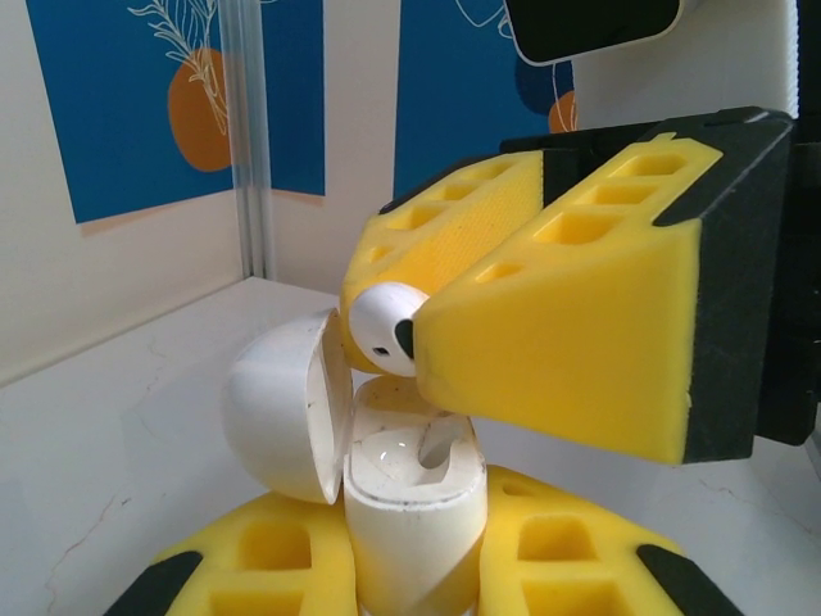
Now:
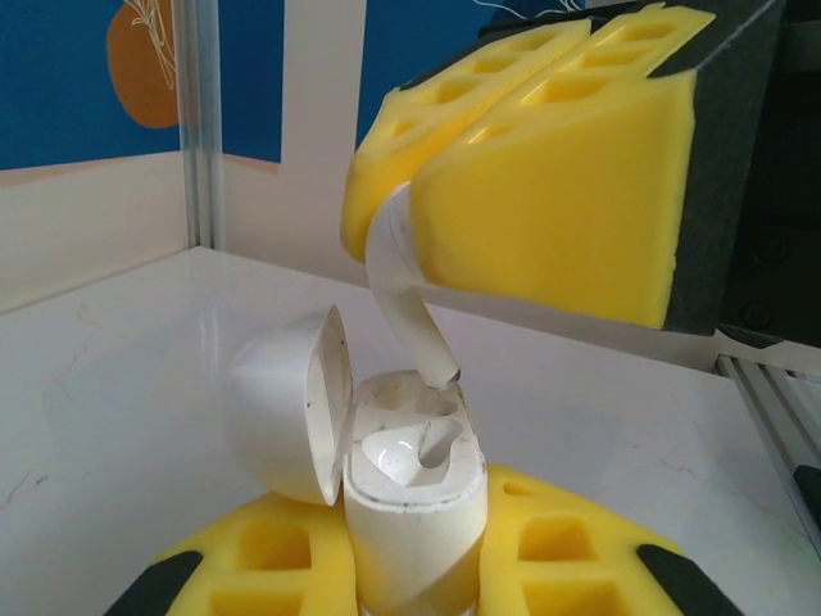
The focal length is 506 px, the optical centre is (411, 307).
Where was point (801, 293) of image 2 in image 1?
moved
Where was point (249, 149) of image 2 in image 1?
[295, 184]
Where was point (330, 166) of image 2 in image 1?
[371, 196]
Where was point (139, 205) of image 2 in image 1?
[198, 243]
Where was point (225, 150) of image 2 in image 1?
[273, 186]
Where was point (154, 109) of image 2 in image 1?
[209, 154]
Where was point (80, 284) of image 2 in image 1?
[149, 317]
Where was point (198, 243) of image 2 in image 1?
[251, 273]
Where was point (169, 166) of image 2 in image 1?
[224, 204]
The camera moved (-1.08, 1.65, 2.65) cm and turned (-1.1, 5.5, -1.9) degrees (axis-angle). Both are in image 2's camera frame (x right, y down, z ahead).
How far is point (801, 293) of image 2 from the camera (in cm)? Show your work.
In image 1: it moved, so can't triangulate
Estimated depth ≈ 10.1 cm
